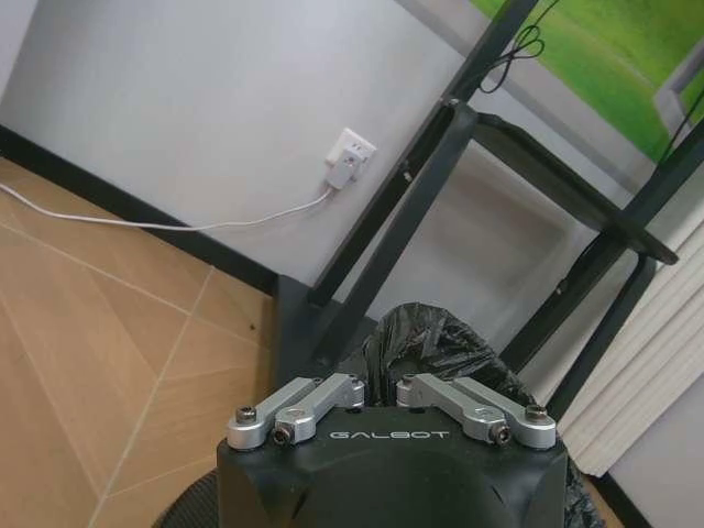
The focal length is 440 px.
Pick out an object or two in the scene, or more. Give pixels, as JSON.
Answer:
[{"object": "black bin", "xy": [432, 340]}]

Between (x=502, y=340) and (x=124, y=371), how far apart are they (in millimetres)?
953

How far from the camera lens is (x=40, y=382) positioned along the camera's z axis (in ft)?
1.738

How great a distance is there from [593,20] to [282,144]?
0.718 m

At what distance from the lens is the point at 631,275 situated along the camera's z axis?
0.910 metres

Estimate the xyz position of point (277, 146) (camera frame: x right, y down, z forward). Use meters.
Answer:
(-0.167, -0.273, 0.953)

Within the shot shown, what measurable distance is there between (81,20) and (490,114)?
2.574ft

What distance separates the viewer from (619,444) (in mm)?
1212

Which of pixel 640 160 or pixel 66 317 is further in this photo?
pixel 640 160

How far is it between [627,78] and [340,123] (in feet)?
2.165

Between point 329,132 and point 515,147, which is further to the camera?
point 329,132

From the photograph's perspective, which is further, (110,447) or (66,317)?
(66,317)

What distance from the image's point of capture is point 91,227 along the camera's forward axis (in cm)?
87.7

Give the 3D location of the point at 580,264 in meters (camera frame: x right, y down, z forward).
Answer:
(0.545, -0.016, 1.043)

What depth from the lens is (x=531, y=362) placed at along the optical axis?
114.6 centimetres

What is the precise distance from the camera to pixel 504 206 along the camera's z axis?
106.6cm

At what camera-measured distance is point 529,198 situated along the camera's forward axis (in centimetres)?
106.6

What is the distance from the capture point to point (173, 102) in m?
0.896
